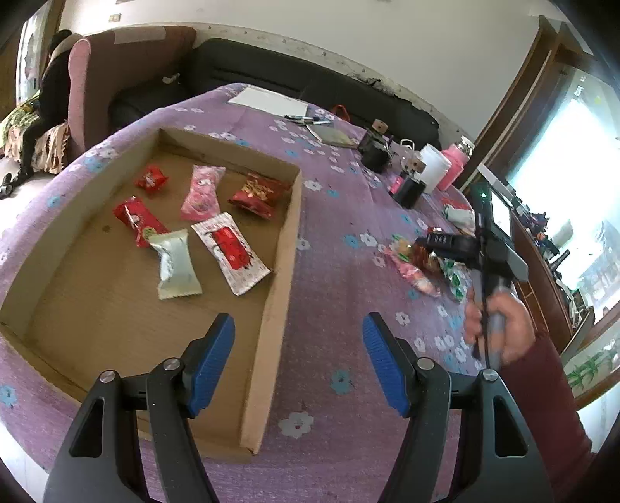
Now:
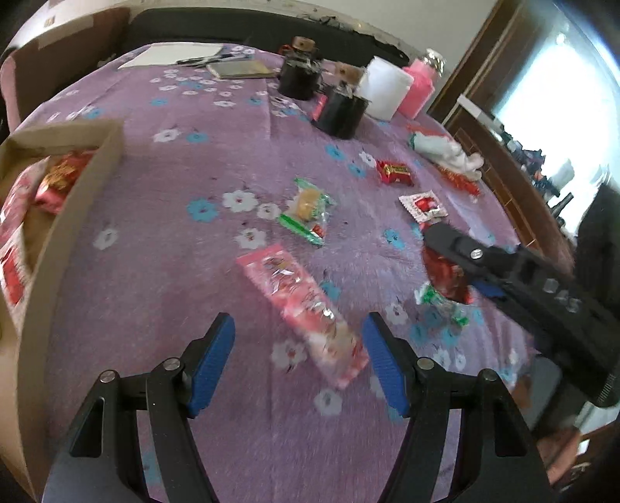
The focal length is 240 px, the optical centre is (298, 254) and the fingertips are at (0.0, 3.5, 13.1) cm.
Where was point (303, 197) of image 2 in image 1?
[398, 244]
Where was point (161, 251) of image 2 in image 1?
[338, 259]
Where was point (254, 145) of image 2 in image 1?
[366, 207]
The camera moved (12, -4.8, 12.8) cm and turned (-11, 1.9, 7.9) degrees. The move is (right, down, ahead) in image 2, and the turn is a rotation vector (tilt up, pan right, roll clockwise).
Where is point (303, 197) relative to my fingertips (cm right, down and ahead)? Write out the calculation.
In image 1: (398, 244)
Lens distortion: too large to triangulate
Depth ~ 17.9 cm
Right of the camera ~ 0.4 cm
Down from the camera ~ -4.4 cm
Offset = (right, down, depth) - fingertips = (0.4, -4.4, 17.9) - (0.0, 3.5, 13.1) = (0.4, -7.9, 4.8) cm
Between the fingers? no
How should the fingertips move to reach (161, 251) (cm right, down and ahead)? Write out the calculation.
In image 1: (338, 259)
Lens distortion: too large to triangulate
Depth ~ 13.5 cm
Right of the camera ~ -8.7 cm
Down from the camera ~ -0.2 cm
Offset = (right, down, depth) - fingertips = (-8.7, -0.2, 13.5) - (0.0, 3.5, 13.1) = (-8.7, -3.7, 0.4) cm
Between the fingers? no
